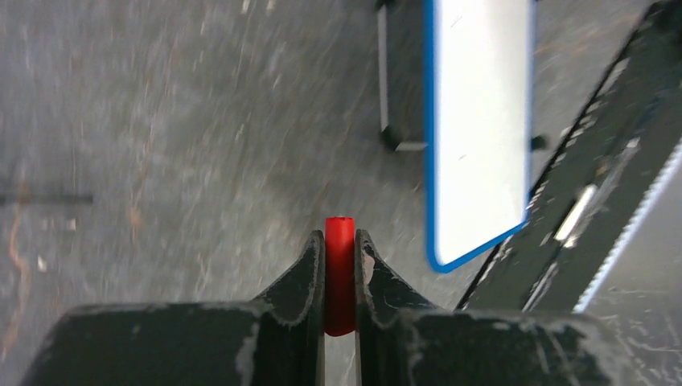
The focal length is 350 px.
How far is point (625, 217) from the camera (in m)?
0.389
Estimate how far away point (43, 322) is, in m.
0.333
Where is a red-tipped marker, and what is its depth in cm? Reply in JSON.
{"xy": [339, 227], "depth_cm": 12.5}
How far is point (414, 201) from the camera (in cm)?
36.4
